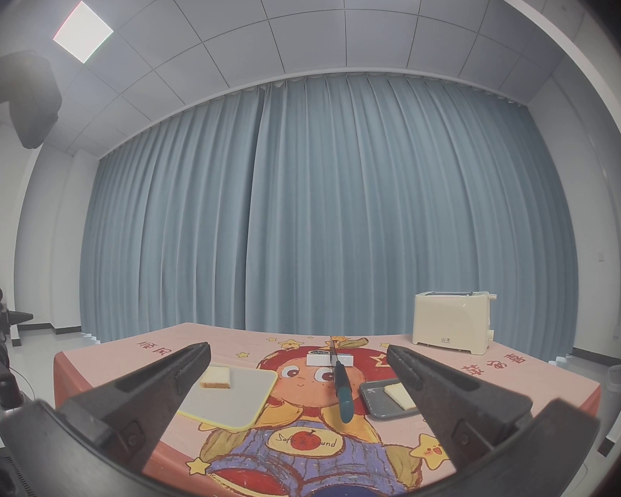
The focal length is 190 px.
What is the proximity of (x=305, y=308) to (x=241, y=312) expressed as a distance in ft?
1.443

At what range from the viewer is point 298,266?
1196 millimetres

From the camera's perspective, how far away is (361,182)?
1.208m

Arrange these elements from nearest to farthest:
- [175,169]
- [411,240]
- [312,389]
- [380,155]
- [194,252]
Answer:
[312,389]
[411,240]
[380,155]
[194,252]
[175,169]

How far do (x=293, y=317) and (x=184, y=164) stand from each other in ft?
5.488

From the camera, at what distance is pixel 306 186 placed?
1250 millimetres

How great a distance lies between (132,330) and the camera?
132.5 cm

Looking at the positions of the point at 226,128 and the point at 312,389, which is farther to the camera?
the point at 226,128

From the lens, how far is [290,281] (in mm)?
1196

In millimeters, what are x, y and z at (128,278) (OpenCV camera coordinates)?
(-1839, 287, 1399)

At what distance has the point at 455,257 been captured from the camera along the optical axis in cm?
105.2

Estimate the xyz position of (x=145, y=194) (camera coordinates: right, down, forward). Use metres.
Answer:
(-1.699, -0.581, 1.502)

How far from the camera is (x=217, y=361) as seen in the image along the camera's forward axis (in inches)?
15.78

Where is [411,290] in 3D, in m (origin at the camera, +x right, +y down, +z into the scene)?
(0.620, 0.254, 1.067)

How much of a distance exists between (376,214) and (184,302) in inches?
61.96

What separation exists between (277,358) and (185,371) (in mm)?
459

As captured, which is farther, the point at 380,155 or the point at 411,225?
the point at 380,155

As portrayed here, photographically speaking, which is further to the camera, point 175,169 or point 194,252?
point 175,169

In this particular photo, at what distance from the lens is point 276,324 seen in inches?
45.00

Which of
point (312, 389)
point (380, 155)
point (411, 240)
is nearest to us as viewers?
point (312, 389)

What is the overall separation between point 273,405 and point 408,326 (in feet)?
3.406

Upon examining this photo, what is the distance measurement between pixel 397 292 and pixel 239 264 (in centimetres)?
103.6

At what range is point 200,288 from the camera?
4.161 feet
